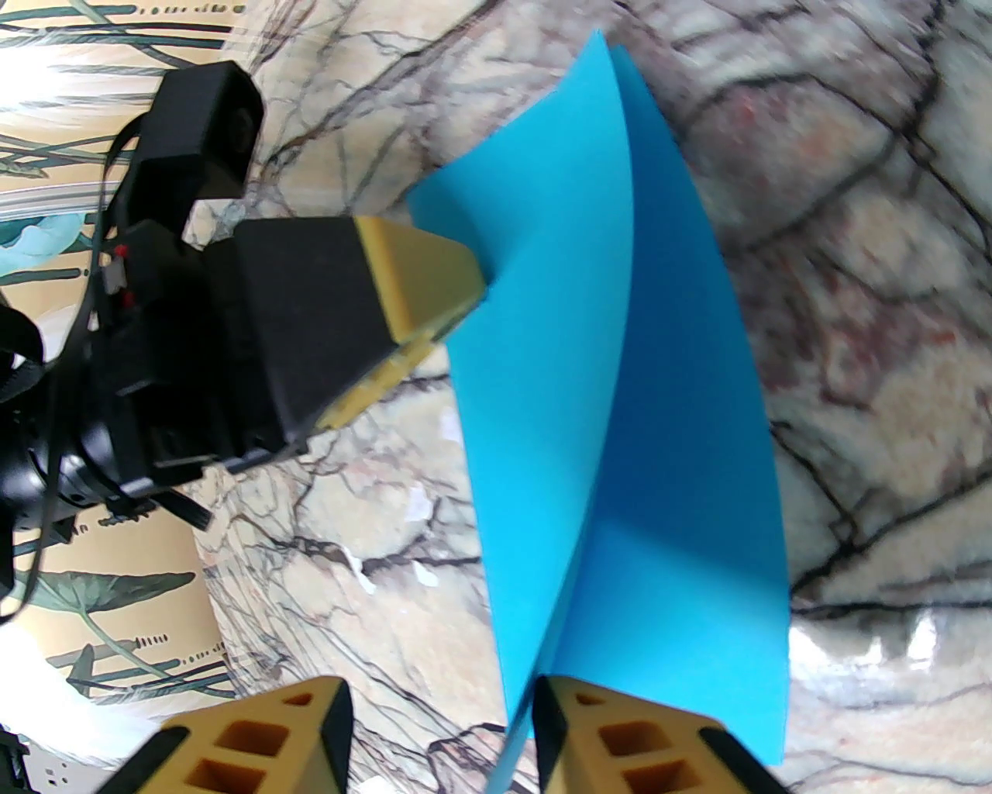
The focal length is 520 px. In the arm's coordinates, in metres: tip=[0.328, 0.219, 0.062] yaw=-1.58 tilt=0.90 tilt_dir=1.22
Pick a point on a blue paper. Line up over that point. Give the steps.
Blue paper: at (635, 472)
Spot straight below the gripper: (623, 561)
Gap right in the image ≈ 0.000 m
Gap up in the image ≈ 0.024 m
Image right, in the arm's axes = (cos(yaw), sin(yaw)) = (cos(-1.58), sin(-1.58)) = (-0.009, -1.000)
Image up, in the arm's axes = (-sin(yaw), cos(yaw)) = (1.000, -0.009)
Move = gap right × image right + gap up × image up = 0.000 × (-0.009, -1.000) + 0.024 × (1.000, -0.009) = (0.024, 0.000) m
New position = tip + move = (0.328, 0.219) + (0.024, 0.000) = (0.352, 0.219) m
Length of the move = √(0.024² + 0.000²) = 0.024 m
Lined up to begin with (within 0.02 m)? 0.024 ≥ 0.02, so no
